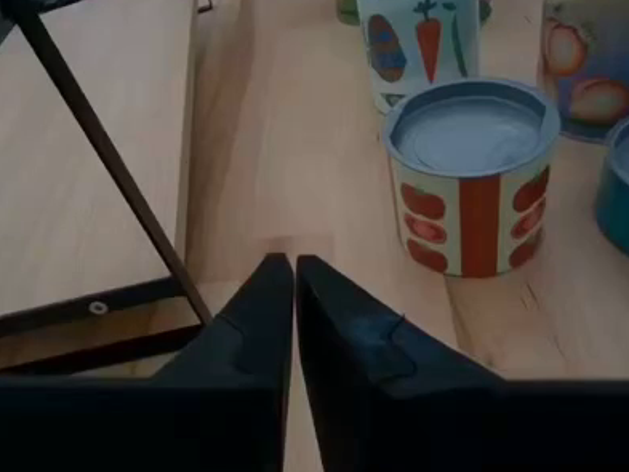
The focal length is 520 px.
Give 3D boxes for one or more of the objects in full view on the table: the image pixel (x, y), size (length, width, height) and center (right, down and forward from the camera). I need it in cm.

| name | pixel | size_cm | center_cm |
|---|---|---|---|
| tomato can | [471, 159] | [6.3, 6.2, 5.9] | [6.6, -2.4, 22.9] |

